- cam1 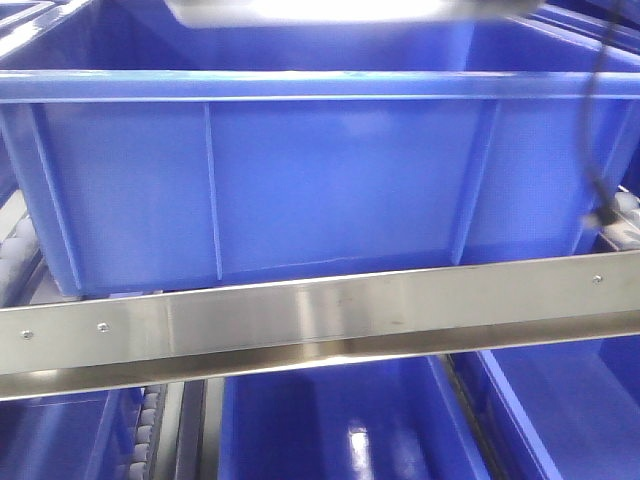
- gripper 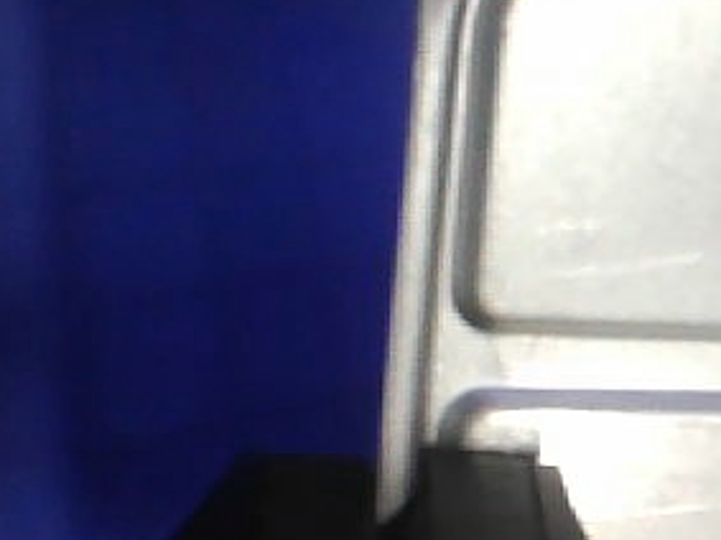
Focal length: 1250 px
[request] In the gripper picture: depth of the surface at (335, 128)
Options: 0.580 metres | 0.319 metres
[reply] 0.319 metres
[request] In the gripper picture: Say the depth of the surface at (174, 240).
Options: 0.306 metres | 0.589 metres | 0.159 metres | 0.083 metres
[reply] 0.306 metres
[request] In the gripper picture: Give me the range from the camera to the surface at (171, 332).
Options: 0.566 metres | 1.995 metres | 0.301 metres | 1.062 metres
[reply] 0.301 metres
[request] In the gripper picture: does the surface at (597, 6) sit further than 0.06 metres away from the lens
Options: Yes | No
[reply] Yes
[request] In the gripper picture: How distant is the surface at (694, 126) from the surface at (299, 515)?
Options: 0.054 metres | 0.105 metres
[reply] 0.054 metres
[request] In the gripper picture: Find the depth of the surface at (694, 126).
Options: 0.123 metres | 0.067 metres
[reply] 0.123 metres
